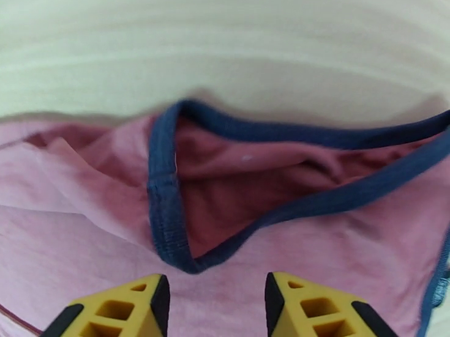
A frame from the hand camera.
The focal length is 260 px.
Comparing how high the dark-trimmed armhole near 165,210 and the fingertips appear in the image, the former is higher.
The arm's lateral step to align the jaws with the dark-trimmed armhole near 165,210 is 3.0 cm left.
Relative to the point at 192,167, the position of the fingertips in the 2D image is lower.
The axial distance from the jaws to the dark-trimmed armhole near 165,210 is 6.0 cm.
